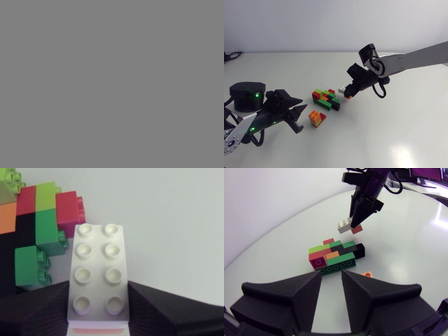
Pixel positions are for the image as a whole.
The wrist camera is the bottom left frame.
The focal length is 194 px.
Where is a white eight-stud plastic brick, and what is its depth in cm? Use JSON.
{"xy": [99, 270], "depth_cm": 10.8}
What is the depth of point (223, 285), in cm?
16.1
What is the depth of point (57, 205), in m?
0.164
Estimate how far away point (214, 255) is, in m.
0.174
